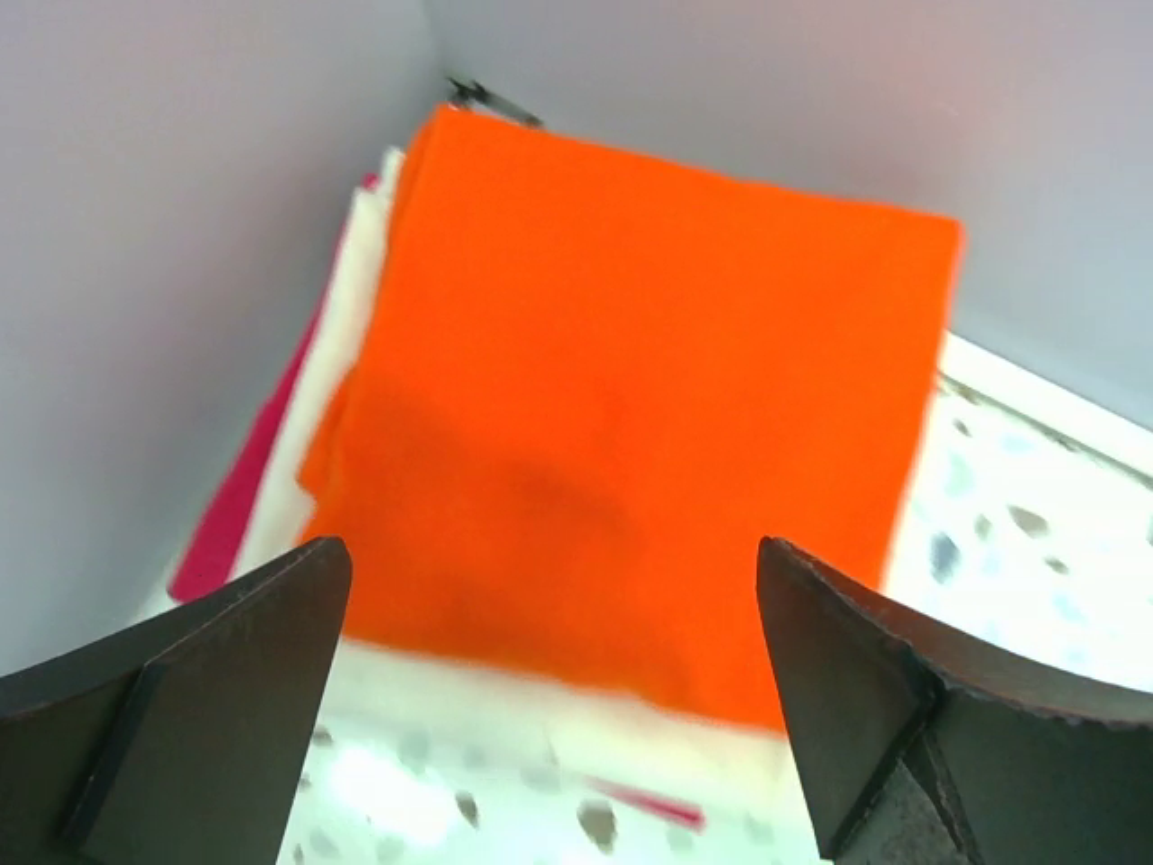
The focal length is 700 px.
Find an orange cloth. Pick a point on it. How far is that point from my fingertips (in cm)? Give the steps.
Where the fingertips would meet: at (549, 554), depth: about 14.8 cm
Orange cloth: at (638, 364), depth: about 27.0 cm
Forward = object depth - fingertip depth = 27.0 - 14.8 = 12.2 cm
Right of the fingertips: about 2.8 cm
Down from the fingertips: about -5.3 cm
Straight-line distance = sqrt(forward^2 + right^2 + down^2) = sqrt(12.2^2 + 2.8^2 + (-5.3)^2) = 13.6 cm
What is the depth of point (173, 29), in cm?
22.0
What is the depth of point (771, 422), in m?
0.263
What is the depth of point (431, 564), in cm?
25.4
